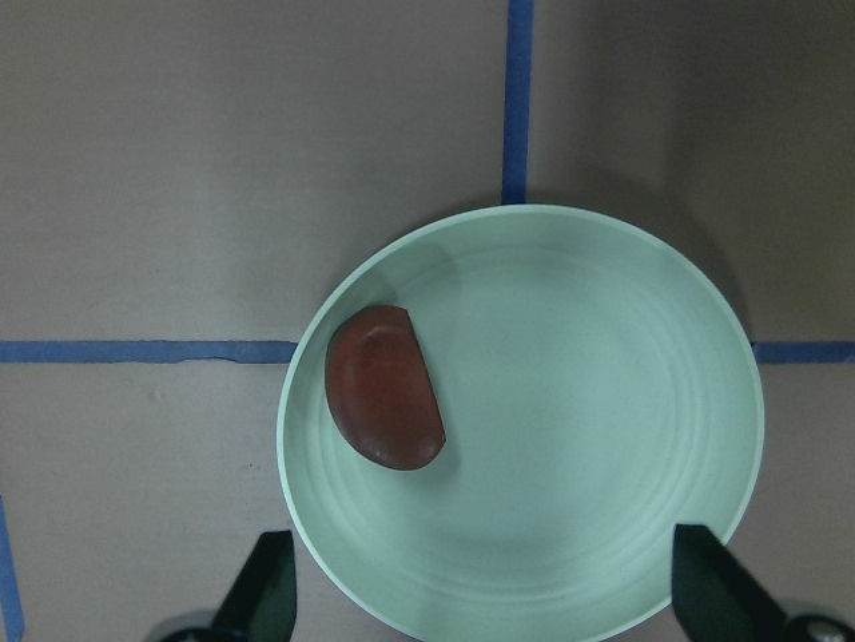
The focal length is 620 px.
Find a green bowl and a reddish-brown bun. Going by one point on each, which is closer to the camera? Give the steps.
Green bowl: pixel (601, 401), depth ≈ 27.1 cm
Reddish-brown bun: pixel (384, 407), depth ≈ 23.1 cm
Depths: 23.1 < 27.1
Closer: reddish-brown bun
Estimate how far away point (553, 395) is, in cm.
27.0
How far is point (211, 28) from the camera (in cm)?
23.7
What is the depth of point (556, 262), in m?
0.25
